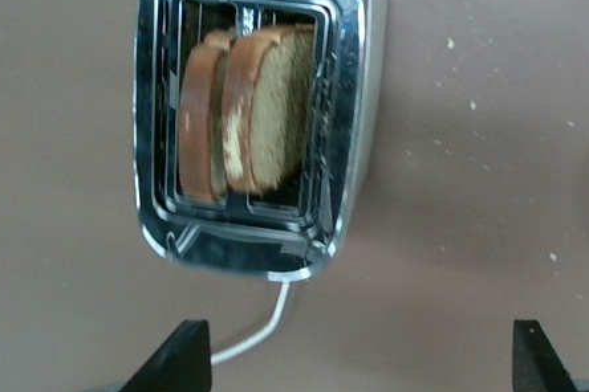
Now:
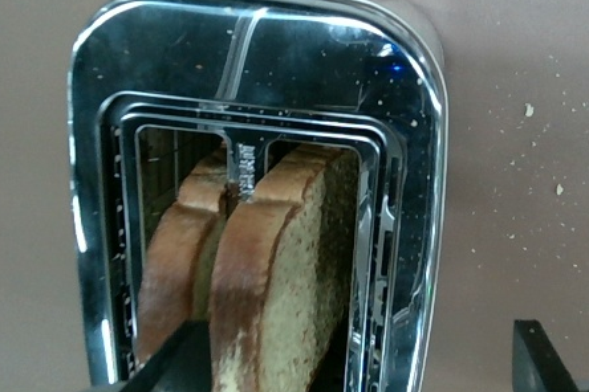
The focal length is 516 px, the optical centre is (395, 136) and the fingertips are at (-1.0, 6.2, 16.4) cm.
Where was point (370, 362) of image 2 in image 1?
[318, 163]
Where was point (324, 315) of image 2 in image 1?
[290, 143]
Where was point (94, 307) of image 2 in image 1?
[143, 119]
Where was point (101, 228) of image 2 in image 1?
[152, 63]
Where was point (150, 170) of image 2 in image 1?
[185, 32]
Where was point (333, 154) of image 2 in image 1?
[301, 28]
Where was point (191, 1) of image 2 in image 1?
out of view
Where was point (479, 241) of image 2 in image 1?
[413, 145]
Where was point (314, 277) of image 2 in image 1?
[286, 106]
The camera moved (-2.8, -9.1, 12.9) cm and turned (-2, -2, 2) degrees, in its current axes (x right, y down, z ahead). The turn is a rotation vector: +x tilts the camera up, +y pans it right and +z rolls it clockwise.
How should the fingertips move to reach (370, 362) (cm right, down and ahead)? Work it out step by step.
Same point in image 1: (318, 163)
Lens distortion: small
With the camera's turn undone = (318, 163) rotated by (2, 2, -2) degrees = (337, 147)
Disparity in y = 147 − 362 = -215 px
Pixels from centre = 147 − 136 = 11 px
Depth = (focal length × move down − pixels from centre × move ahead) ÷ disparity = (516 × (-9.1) − 11 × 12.9) ÷ (-215) = (-4695.6 − 141.9) ÷ (-215) = -4837.5 ÷ (-215) = 22.5 cm
Right of the camera = (x − centre x) × depth ÷ focal length = (370 − 395) × 22.5 ÷ 516 = -1.1 cm
Down from the camera = (y − centre y) × depth ÷ focal length = (362 − 136) × 22.5 ÷ 516 = 9.9 cm
From the fingertips = (right, down, depth) − fingertips = (-1.1, 9.9, 22.5) − (-1.0, 6.2, 16.4) = (-0.1, 3.7, 6.1) cm
Would the fingertips close on that exact spot? no
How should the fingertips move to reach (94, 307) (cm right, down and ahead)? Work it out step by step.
Same point in image 1: (143, 119)
Lens distortion: small
With the camera's turn undone = (143, 119) rotated by (2, 2, -2) degrees = (164, 110)
Disparity in y = 110 − 307 = -197 px
Pixels from centre = 110 − 136 = -26 px
Depth = (focal length × move down − pixels from centre × move ahead) ÷ disparity = (516 × (-9.1) − (-26) × 12.9) ÷ (-197) = (-4695.6 − (-335.4)) ÷ (-197) = -4360.2 ÷ (-197) = 22.1 cm
Right of the camera ≈ -13.1 cm
Down from the camera ≈ 7.4 cm
From the fingertips = (right, down, depth) − fingertips = (-13.1, 7.4, 22.1) − (-1.0, 6.2, 16.4) = (-12.1, 1.2, 5.7) cm
Would the fingertips close on that exact spot? no
